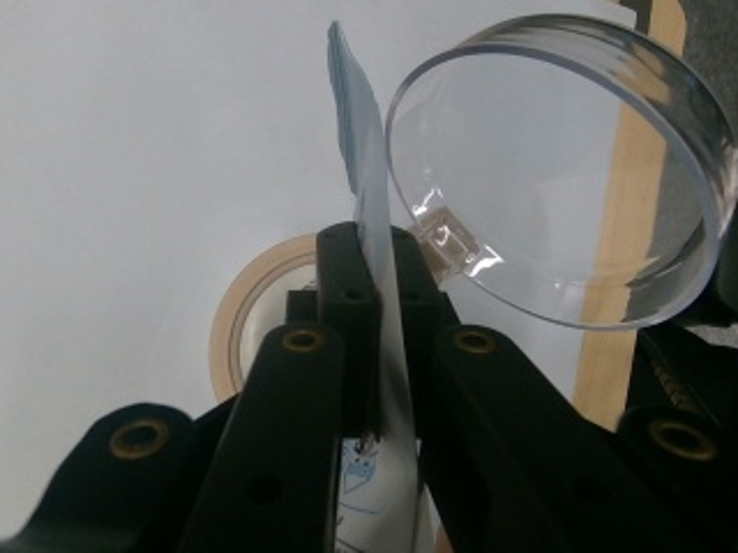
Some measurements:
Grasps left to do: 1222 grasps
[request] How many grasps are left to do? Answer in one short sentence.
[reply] There are 1222 grasps left to do.
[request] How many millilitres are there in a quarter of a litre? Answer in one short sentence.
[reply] A quarter of a litre is 250 millilitres.
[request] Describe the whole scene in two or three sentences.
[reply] A black gripper with brass-coloured rings at its joints is pinched around a thin, pale bluish sheet-like item, above a white surface with a wood-coloured edge. A clear round container with a clear piece on its side is to the right, and a tan ring that looks like a roll of tape is partly hidden behind the gripper.
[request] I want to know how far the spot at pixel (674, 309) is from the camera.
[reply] Maybe 0.110 m.
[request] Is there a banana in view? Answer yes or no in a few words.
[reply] No, there's no banana.
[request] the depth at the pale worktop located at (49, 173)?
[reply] Close to 0.237 m.
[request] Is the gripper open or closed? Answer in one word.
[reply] Closed
